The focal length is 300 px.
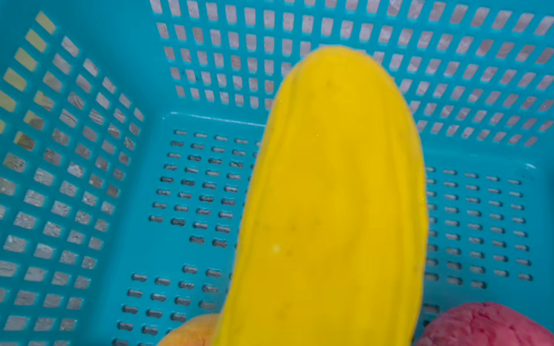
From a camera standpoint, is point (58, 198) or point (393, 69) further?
point (393, 69)

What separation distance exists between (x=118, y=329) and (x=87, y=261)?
1.70 inches

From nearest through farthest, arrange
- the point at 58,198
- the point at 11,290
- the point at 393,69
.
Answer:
1. the point at 11,290
2. the point at 58,198
3. the point at 393,69

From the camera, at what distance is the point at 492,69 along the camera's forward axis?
180 millimetres

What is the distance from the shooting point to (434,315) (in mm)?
177

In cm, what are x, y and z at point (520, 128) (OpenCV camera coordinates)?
(16.1, -2.7, 19.9)

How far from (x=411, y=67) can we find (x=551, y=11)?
6.3 cm

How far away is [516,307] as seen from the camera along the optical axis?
0.583 feet

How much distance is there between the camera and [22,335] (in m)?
0.15

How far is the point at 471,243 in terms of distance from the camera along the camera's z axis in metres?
0.19

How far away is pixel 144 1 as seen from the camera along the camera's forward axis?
0.18 meters

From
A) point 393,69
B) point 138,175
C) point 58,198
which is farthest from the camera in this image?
point 138,175

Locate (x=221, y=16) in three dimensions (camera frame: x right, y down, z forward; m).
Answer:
(-0.030, -0.080, 0.176)

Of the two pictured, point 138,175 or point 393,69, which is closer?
point 393,69

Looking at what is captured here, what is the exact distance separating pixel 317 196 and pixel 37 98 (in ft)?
0.54

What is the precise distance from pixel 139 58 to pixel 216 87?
0.05 metres

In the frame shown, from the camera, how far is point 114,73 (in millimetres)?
198

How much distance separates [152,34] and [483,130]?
0.733ft

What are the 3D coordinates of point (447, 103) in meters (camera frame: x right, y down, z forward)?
(0.107, -0.040, 0.193)

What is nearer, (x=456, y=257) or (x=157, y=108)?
(x=456, y=257)

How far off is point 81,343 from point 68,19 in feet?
0.55

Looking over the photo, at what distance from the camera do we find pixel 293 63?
18.9cm

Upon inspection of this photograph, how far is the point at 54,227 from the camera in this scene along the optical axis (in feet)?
0.55
